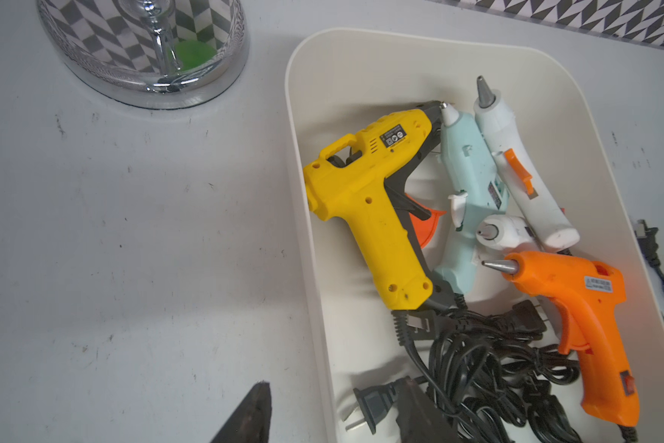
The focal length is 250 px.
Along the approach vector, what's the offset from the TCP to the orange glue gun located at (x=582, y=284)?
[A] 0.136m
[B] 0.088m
B
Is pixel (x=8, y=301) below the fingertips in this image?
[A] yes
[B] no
B
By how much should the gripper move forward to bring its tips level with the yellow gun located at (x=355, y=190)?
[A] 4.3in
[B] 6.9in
A
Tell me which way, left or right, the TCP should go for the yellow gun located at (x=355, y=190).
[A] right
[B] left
A
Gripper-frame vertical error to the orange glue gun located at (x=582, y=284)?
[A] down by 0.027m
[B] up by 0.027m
A
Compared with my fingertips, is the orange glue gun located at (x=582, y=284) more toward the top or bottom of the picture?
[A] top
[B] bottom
A
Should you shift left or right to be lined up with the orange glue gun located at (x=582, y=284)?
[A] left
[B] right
B
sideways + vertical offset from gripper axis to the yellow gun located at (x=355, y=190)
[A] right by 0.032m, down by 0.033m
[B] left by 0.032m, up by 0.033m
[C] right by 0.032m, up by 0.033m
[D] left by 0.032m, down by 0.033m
C
